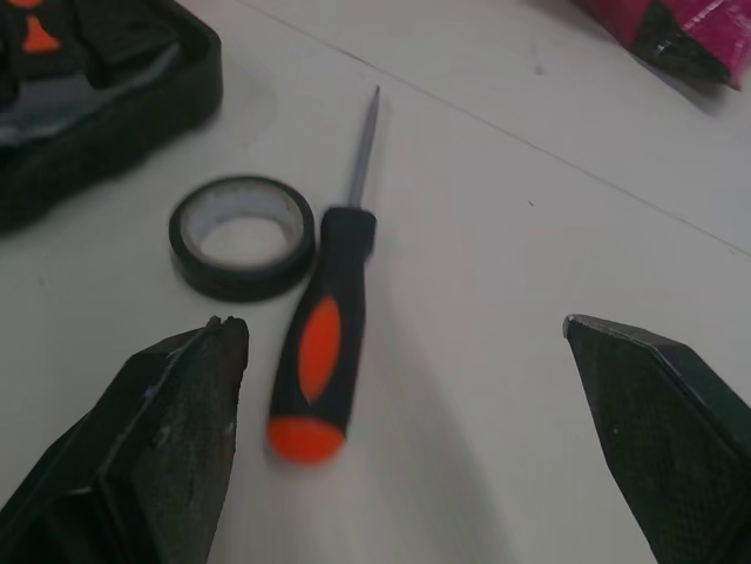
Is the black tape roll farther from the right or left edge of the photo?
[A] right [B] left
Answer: [A] right
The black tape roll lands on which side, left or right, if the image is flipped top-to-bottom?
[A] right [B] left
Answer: [B] left
